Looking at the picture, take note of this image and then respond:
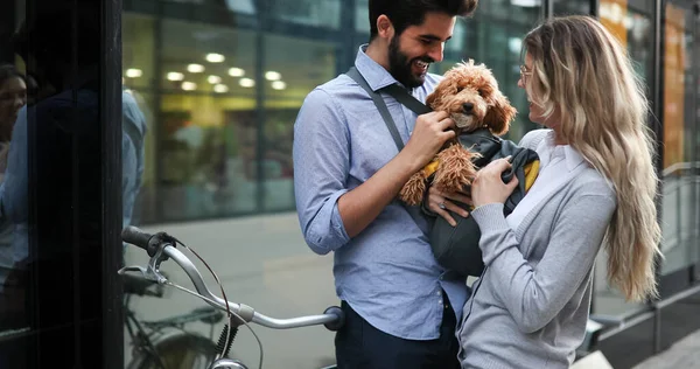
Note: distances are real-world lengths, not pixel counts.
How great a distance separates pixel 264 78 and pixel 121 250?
4.81 feet

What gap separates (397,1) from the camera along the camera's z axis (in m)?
2.44

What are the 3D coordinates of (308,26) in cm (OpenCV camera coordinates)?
(-22, -85, 445)

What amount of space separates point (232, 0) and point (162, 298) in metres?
1.49

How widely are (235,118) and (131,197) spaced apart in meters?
0.79

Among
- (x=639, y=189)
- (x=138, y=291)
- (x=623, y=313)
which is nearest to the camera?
(x=639, y=189)

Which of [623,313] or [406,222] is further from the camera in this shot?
[623,313]

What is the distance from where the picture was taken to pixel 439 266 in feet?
7.86

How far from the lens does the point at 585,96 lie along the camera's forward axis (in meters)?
2.15

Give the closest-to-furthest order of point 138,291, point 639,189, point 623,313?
point 639,189 → point 138,291 → point 623,313

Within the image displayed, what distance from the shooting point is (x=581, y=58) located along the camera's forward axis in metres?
2.17

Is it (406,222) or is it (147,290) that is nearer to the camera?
(406,222)

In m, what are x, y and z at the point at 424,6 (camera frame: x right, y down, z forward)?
(0.21, -0.52, 2.40)

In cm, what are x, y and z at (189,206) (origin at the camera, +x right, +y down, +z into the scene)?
(-76, 10, 393)

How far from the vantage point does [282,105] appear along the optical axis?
436 cm

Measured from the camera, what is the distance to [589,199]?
6.91 ft

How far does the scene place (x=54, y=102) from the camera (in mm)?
2977

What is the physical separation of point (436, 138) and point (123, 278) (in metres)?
1.58

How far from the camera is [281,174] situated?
4.35m

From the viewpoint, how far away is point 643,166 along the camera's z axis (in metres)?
2.18

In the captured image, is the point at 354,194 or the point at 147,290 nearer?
the point at 354,194

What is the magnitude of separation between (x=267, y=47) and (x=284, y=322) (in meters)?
2.15

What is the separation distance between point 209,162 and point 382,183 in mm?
1956
